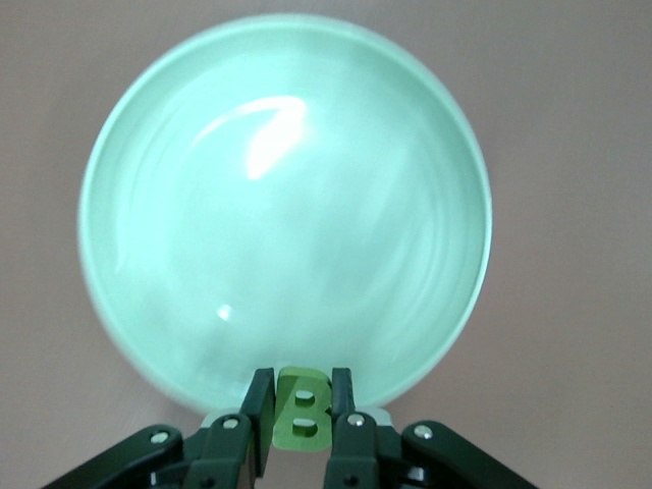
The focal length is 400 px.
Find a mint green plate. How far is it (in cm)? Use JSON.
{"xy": [286, 203], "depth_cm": 21.0}
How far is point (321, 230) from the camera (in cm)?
21.4
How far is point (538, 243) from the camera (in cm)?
22.9
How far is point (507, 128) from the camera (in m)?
0.216
